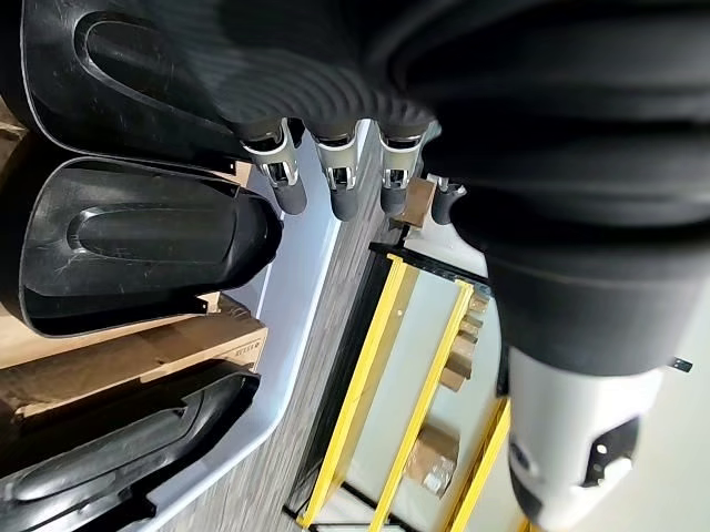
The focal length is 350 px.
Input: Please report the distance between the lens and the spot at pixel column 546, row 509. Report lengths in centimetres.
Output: Its depth is about 7.2 centimetres.
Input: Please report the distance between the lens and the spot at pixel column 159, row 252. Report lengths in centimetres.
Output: Its depth is about 41.8 centimetres.
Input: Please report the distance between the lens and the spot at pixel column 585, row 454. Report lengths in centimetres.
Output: Its depth is about 6.4 centimetres.
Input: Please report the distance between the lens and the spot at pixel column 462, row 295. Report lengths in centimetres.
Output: Its depth is about 145.7 centimetres.
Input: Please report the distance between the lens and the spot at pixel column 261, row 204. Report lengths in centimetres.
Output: Its depth is about 50.9 centimetres.
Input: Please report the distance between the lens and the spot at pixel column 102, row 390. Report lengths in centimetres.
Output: Its depth is about 37.7 centimetres.
